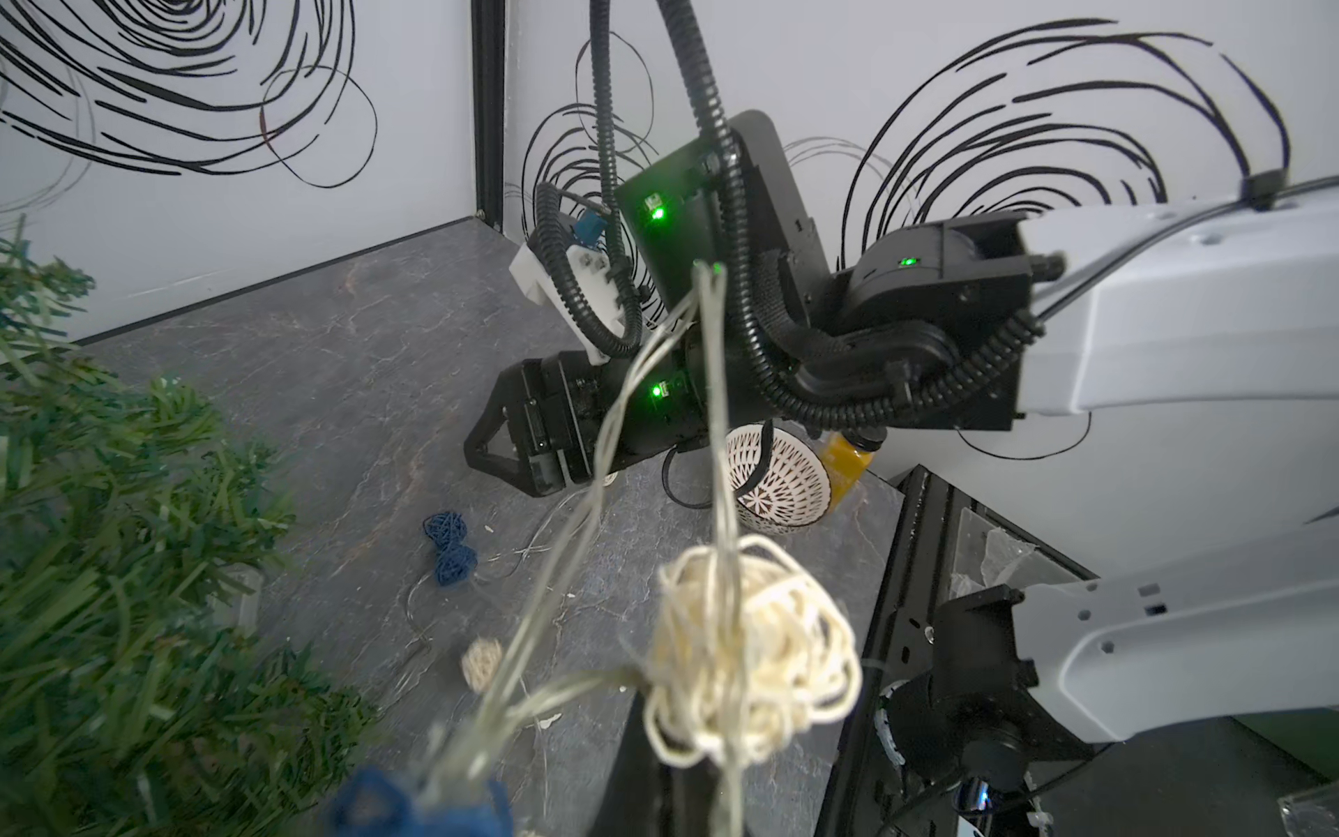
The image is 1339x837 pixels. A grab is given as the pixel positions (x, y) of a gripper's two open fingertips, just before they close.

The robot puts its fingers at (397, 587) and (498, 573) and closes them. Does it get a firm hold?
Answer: No

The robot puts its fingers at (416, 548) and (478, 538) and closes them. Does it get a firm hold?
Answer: Yes

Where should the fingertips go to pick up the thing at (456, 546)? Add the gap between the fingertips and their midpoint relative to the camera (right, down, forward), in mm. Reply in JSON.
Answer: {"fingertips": [[405, 559], [493, 537]], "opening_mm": 64, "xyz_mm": [-171, 93, 374]}

